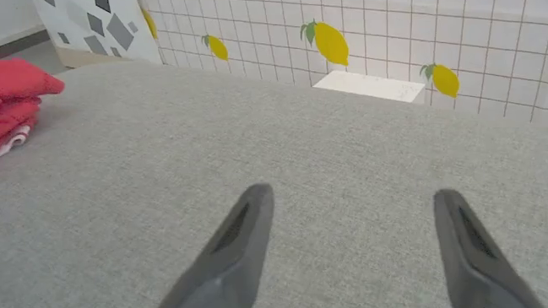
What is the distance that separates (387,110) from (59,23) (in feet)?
4.842

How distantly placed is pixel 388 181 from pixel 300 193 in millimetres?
51

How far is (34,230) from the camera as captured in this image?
246 millimetres

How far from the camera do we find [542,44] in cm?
65.7

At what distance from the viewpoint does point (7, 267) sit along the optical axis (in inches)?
8.82

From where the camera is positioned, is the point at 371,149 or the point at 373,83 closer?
the point at 371,149

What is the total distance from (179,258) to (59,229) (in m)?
0.081

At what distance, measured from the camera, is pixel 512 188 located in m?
0.212

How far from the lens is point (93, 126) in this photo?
348mm

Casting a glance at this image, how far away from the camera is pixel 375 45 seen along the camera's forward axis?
2.784 feet

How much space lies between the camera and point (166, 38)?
1.216m

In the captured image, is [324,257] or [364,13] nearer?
[324,257]

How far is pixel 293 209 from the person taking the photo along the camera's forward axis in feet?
0.731

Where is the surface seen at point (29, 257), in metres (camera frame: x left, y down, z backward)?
(0.122, 0.053, -0.227)

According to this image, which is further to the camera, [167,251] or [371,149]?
[371,149]

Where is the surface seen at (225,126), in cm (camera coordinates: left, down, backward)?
(3.5, -2.0, -31.7)

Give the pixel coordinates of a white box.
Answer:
[370, 84]

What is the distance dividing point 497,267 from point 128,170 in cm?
24.6
